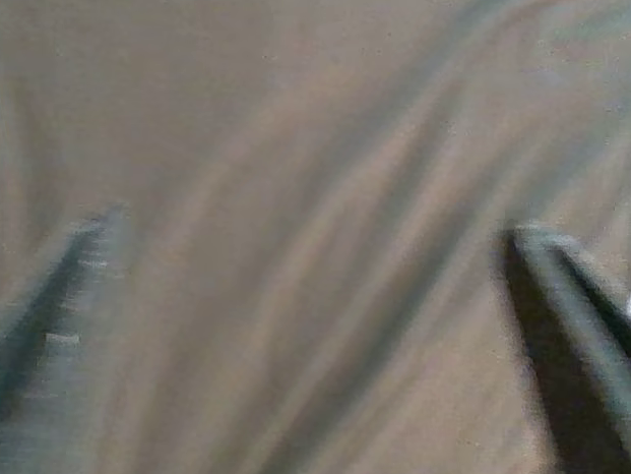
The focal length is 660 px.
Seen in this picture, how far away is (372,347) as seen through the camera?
0.997 ft

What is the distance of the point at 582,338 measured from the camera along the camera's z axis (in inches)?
3.68

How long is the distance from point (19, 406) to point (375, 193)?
22.8 cm

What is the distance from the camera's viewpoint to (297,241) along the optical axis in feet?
0.886

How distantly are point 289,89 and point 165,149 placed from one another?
5.9 cm

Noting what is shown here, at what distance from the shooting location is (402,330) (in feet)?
1.015

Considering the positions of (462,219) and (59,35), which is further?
(462,219)

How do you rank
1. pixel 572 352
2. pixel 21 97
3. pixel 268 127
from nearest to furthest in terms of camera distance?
pixel 572 352 < pixel 21 97 < pixel 268 127

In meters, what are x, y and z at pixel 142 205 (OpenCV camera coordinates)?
(-0.057, -0.010, 0.214)

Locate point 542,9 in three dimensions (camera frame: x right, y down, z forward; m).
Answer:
(0.106, -0.107, 0.322)

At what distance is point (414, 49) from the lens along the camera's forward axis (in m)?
0.280

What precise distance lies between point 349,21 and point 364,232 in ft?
0.288

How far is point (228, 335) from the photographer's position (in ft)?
0.828

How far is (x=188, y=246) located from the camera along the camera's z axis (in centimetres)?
23.1

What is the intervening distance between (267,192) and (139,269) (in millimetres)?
60

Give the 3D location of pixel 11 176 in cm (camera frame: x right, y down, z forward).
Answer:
(-8.6, -1.7, 18.1)

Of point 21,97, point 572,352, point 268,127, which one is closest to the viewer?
point 572,352

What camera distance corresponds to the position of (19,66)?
0.579 feet

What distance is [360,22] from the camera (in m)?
0.263

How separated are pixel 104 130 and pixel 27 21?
0.124ft

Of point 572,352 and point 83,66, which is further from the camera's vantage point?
point 83,66

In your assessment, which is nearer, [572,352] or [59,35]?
[572,352]
